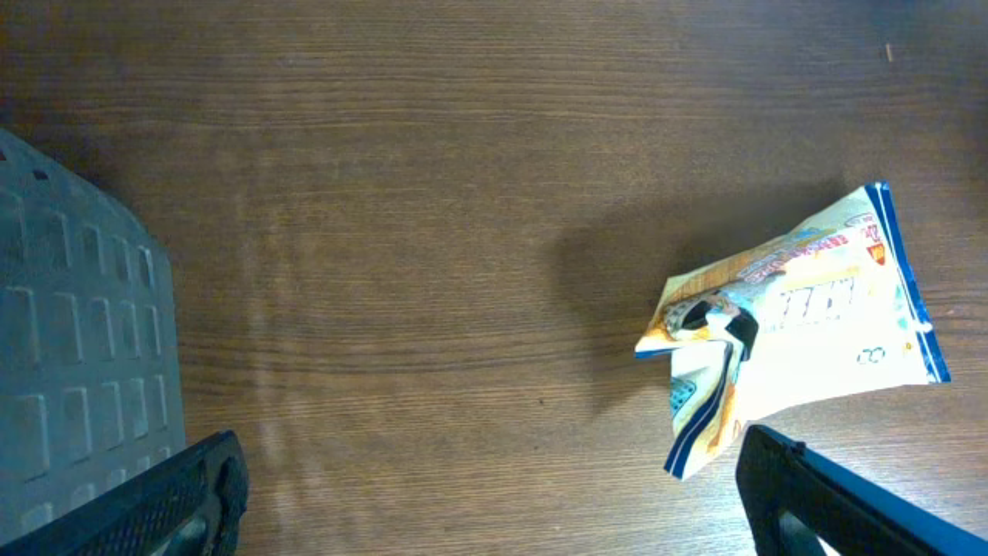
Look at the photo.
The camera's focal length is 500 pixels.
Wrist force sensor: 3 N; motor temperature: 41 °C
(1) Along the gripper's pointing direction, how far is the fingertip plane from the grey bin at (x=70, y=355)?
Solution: 0.099 m
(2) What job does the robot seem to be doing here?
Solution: Probably putting the packet in the basket.
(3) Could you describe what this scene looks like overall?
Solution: A brown wood-grain surface is seen from above, with a crumpled, mostly white packet with blue edges lying on the right. A grey plastic basket or bin with rectangular openings stands at the left edge. Two dark gripper fingers reach in from the bottom of the view.
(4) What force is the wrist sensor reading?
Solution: 3 N
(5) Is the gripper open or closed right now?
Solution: It is open.
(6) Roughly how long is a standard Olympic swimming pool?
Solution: 50 metres
